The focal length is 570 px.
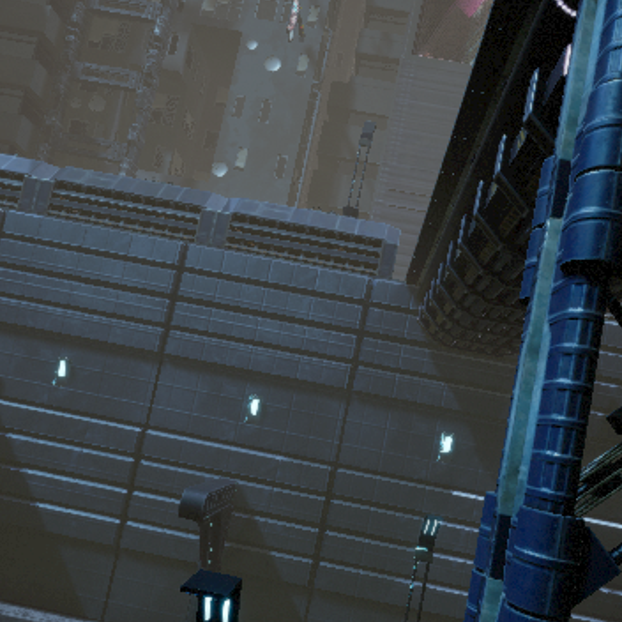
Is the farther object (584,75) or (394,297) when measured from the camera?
(394,297)

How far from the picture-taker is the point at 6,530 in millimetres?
17146

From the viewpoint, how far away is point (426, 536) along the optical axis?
1156cm

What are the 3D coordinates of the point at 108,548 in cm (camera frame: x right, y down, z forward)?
(-614, 730, 1678)

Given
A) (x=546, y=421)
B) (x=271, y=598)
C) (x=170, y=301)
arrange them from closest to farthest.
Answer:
(x=546, y=421) < (x=271, y=598) < (x=170, y=301)

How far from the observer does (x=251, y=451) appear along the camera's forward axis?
17.0 m

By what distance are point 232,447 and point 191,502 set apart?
3889 millimetres

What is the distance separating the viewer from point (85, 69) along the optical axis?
3301 cm

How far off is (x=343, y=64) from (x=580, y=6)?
44998 mm

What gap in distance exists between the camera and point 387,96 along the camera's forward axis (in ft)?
114

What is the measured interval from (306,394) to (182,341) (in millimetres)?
4185

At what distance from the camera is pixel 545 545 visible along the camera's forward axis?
337 centimetres

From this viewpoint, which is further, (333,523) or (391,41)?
(391,41)

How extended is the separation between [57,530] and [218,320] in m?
8.00

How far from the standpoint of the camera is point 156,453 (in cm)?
1712

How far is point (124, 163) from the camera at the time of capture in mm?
30937

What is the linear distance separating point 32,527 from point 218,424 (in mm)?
6352

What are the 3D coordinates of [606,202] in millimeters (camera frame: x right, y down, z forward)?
(2002, -712, 3832)

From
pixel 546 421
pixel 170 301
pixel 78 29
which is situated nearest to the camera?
pixel 546 421

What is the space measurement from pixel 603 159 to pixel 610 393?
14.8 meters

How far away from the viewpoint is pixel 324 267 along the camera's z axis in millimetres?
18458

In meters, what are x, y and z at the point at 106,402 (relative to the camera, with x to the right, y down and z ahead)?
(-6.34, 2.94, 17.81)
